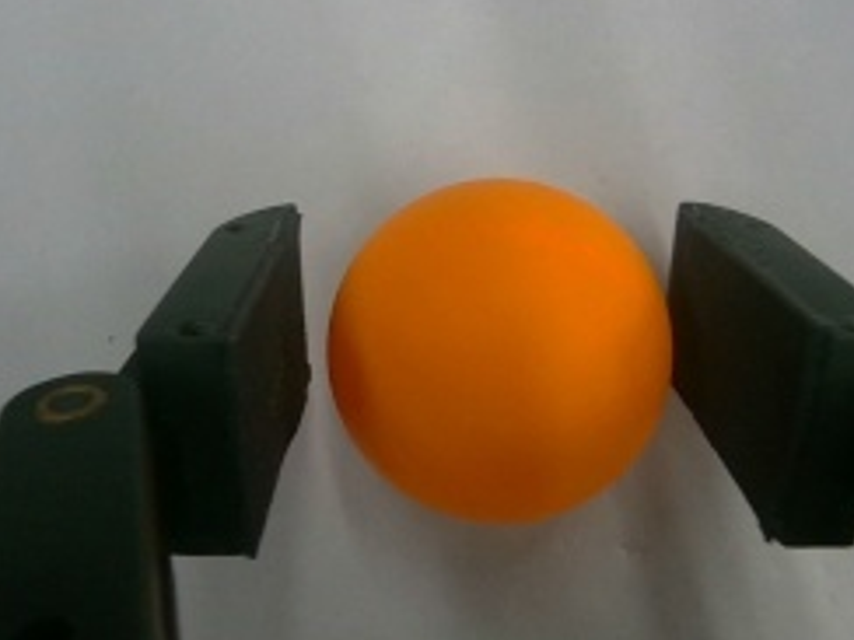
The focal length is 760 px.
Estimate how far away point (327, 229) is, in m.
0.116
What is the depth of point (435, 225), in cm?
8.3
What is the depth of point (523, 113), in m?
0.117
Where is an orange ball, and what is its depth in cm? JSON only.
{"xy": [498, 351], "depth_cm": 7.7}
